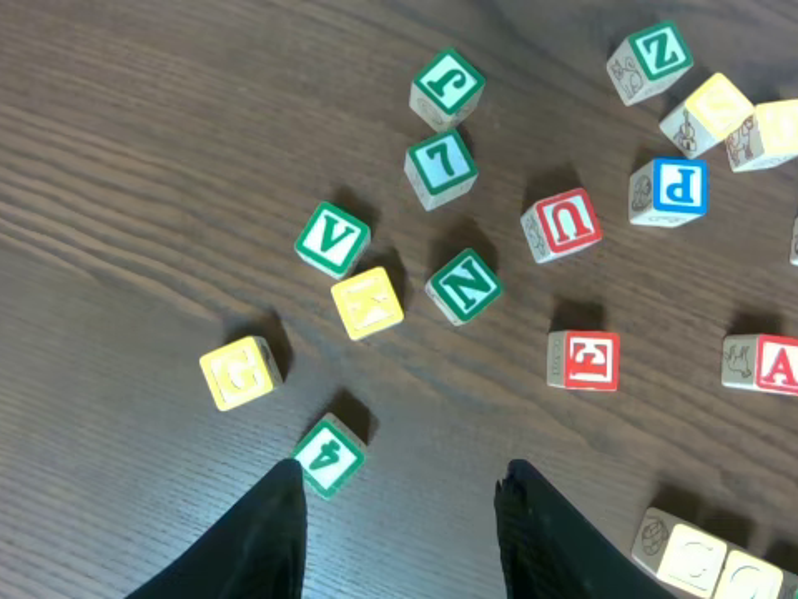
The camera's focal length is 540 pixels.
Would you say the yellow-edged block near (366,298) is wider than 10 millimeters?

yes

